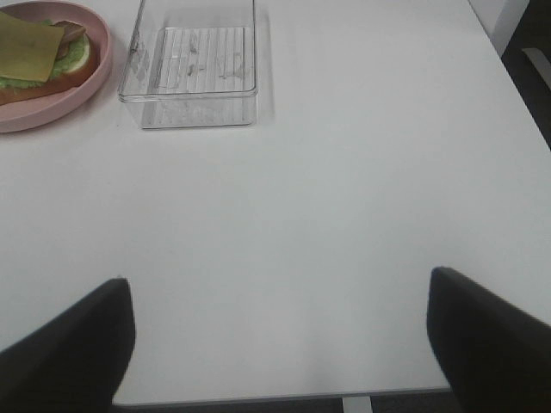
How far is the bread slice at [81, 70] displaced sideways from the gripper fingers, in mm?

203 millimeters to the left or so.

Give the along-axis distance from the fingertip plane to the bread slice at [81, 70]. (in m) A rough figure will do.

About 0.39 meters, forward only.

